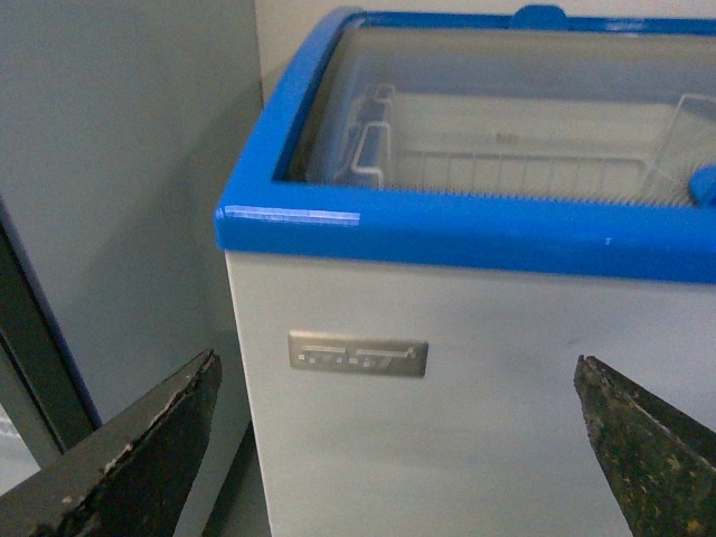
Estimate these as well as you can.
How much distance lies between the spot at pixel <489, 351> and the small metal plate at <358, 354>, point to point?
6.7 cm.
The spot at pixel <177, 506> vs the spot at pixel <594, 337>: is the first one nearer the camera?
Yes.
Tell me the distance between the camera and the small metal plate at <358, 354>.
23.6 cm.
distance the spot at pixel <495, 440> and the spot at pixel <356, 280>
12.7 cm.
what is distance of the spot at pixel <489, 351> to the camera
22.4 cm.
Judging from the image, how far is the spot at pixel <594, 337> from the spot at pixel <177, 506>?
19.8 cm.
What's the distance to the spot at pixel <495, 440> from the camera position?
25.4 cm.
